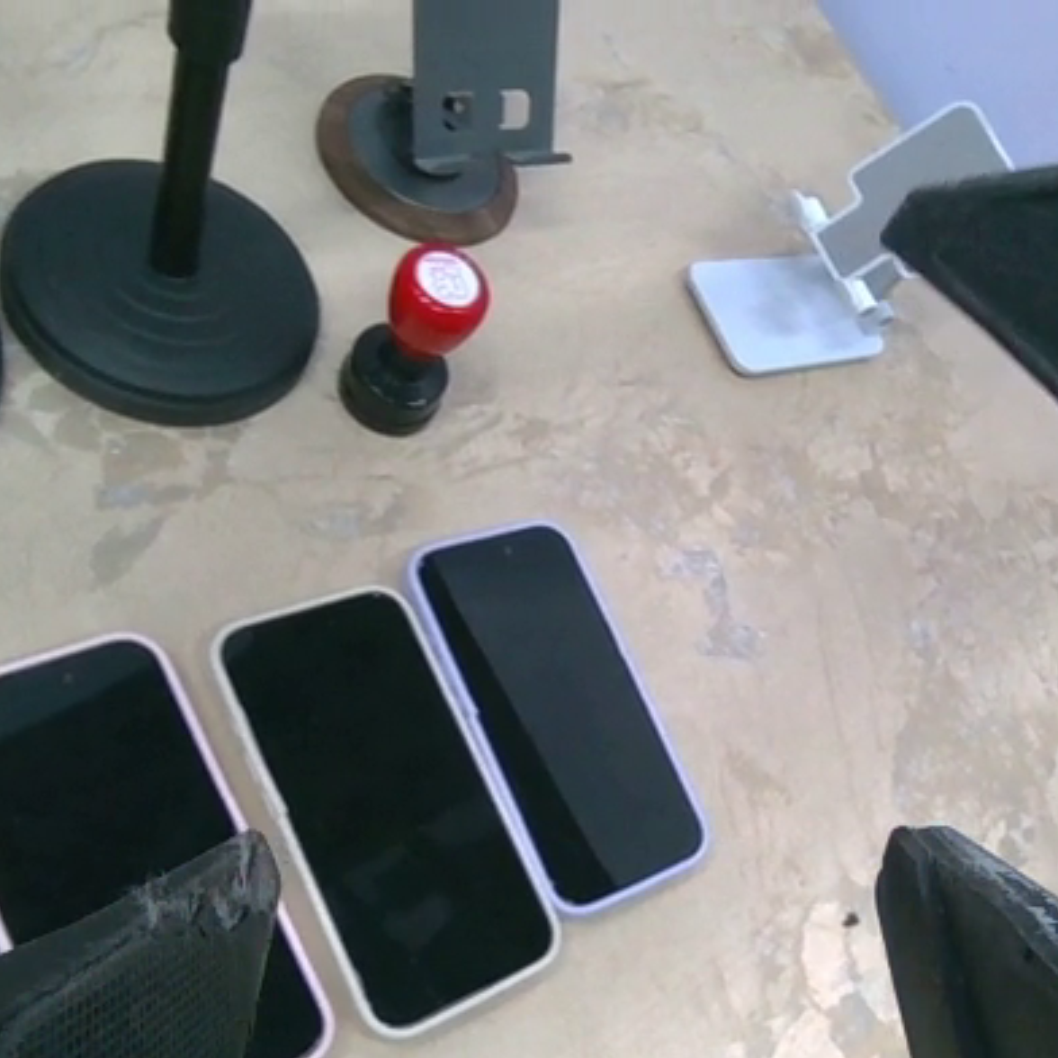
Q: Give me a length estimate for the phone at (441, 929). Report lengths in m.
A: 0.149 metres
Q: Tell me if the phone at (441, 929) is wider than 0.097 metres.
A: no
